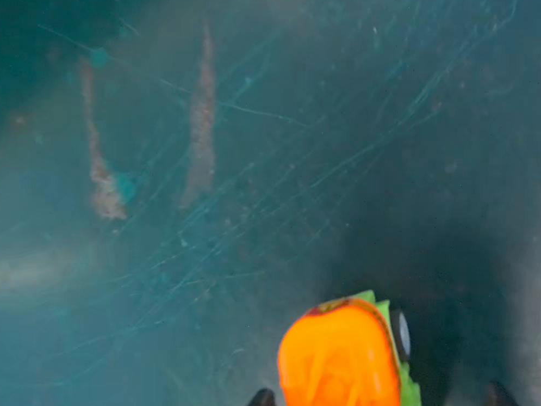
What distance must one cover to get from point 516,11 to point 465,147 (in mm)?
38

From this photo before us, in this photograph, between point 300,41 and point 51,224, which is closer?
point 300,41

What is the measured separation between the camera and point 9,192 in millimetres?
180

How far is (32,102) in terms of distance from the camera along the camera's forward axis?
6.81 inches

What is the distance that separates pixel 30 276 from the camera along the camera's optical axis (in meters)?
0.176

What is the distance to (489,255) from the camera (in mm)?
90

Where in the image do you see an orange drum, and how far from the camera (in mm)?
(341, 382), 78 mm

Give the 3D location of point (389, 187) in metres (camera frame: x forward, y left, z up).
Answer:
(0.104, -0.036, 0.004)

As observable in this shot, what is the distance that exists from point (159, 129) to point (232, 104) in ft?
0.098

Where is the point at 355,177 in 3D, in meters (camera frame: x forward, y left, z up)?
(0.109, -0.026, 0.008)

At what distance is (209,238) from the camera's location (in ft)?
0.444

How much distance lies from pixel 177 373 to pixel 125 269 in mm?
40

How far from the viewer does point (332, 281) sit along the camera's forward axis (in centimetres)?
11.3

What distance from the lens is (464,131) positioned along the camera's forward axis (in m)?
0.093

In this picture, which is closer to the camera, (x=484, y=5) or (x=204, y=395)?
(x=484, y=5)

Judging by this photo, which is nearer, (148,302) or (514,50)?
(514,50)

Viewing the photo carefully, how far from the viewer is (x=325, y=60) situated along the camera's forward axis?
11.3 centimetres

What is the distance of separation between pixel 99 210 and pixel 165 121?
4.1 centimetres
